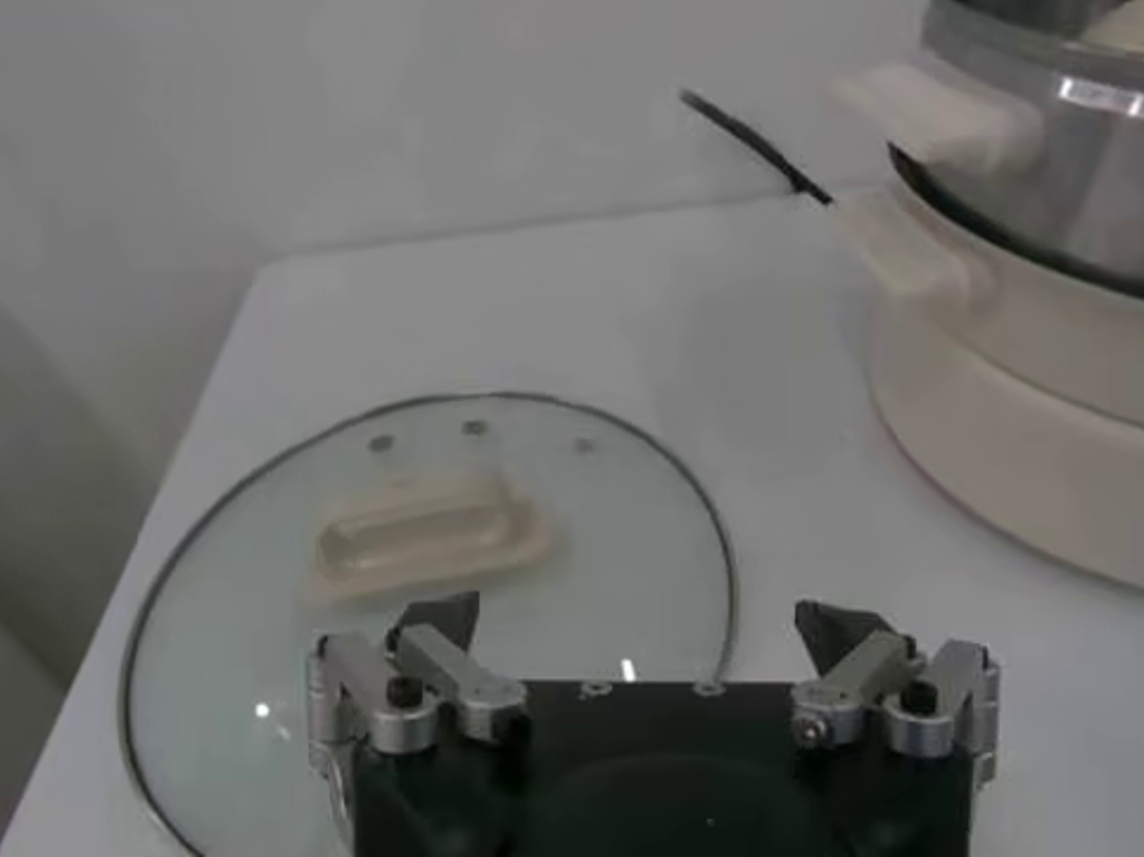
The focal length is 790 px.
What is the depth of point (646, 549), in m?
0.374
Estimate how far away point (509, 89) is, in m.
0.575
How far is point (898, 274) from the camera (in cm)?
32.7
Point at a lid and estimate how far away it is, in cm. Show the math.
Pixel: (511, 497)
Endpoints: (125, 738), (691, 475)
Apparent size = √((691 - 125)² + (738 - 475)²) = 624 px
Real size ≈ 27.9 cm
Depth = focal length · real size / apparent size = 790 · 27.9 / 624 = 35.3 cm
